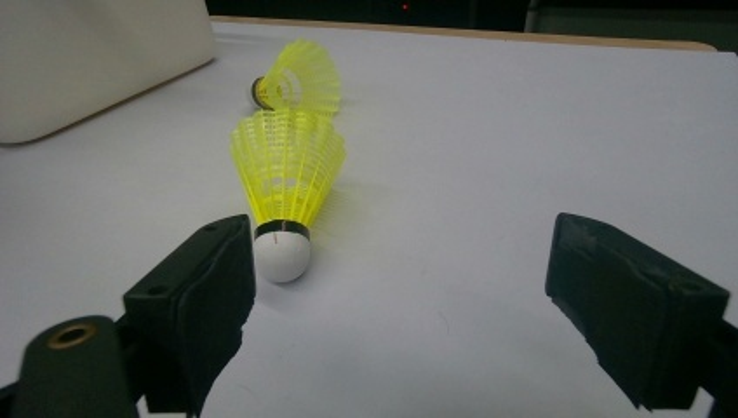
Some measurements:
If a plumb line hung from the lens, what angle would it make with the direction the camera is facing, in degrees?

50

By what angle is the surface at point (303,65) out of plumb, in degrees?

0

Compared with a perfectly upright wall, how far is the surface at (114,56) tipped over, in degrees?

5

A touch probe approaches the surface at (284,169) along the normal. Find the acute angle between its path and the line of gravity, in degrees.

35

